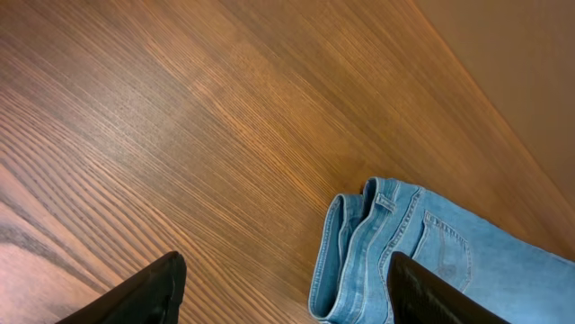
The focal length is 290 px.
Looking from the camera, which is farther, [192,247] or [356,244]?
[356,244]

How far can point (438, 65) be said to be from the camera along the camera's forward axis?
485 mm

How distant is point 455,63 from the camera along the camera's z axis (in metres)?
0.501

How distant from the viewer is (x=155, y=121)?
0.312m

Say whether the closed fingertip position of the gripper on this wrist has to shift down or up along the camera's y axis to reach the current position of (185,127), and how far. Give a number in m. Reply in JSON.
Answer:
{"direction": "up", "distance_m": 0.073}

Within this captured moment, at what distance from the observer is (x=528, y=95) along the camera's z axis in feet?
1.583

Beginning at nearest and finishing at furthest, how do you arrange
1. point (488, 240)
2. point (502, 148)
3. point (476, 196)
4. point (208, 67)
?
point (208, 67)
point (488, 240)
point (476, 196)
point (502, 148)

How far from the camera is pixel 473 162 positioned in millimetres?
495

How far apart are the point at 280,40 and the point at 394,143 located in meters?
0.219

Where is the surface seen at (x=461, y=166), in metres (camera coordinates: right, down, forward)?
(0.289, 0.006, 0.483)

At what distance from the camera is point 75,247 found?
0.275 m

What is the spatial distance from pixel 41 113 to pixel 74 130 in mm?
30

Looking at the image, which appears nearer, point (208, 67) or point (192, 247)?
point (192, 247)

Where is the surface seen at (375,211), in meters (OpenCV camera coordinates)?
(0.107, 0.060, 0.353)

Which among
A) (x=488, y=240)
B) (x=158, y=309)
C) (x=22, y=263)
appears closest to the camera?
(x=158, y=309)

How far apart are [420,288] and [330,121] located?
1.097ft

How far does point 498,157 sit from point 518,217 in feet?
0.388

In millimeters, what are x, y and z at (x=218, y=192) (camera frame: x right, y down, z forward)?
(-78, 33, 330)

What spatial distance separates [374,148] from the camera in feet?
1.370

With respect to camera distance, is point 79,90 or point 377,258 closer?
point 79,90

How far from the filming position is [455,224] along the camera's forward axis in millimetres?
426

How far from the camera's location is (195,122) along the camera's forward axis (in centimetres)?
32.8

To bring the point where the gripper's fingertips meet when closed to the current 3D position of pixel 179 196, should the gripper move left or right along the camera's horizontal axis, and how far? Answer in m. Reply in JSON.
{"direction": "left", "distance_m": 0.116}

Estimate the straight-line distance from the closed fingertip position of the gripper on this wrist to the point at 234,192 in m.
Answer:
0.249

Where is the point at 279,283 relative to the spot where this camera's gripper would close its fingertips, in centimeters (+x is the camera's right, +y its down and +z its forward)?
(-0.9, 11.1, 25.2)

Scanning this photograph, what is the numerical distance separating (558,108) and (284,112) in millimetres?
456

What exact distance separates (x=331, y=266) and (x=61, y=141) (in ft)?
1.049
